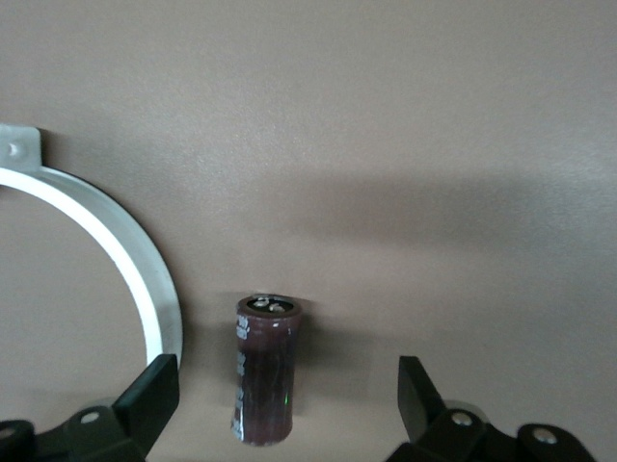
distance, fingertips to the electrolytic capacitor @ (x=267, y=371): 1 centimeter
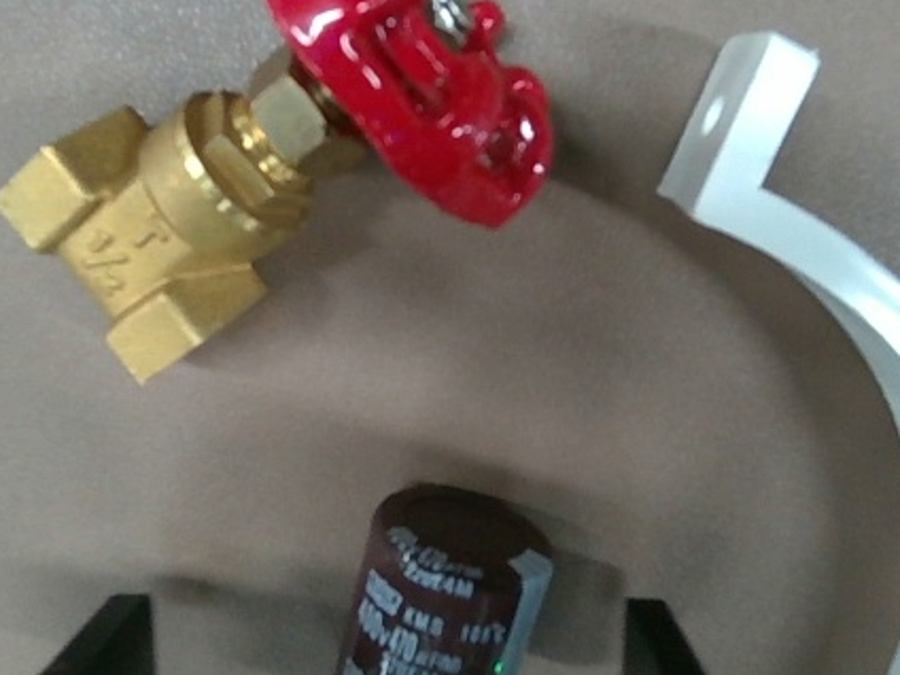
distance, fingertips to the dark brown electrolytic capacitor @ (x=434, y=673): 4 centimeters
